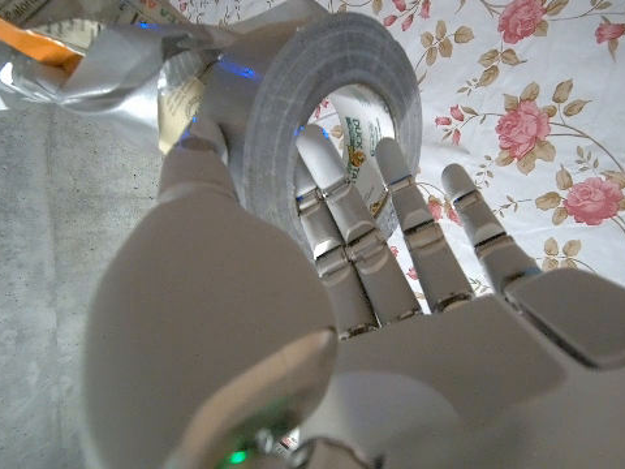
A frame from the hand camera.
Quick check: how far is point (548, 102) from point (392, 30), in mm? Format: JSON
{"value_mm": 230}

Let me know the depth of point (462, 235). (Unit: mm) Format: JSON
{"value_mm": 362}

Point (548, 102) is how far from the camera, in mm? Format: JSON
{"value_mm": 301}

Give me the range from the camera to point (392, 30). (Unit: mm) Format: JSON
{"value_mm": 415}

Point (552, 181) from point (578, 253), distance, in mm? Format: JSON
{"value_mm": 80}

does point (340, 300) sit closer to the lens than point (552, 181) does
Format: JSON
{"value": true}

Could you estimate how far point (326, 239) is from the camera, in mm? Format: JSON
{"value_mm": 113}

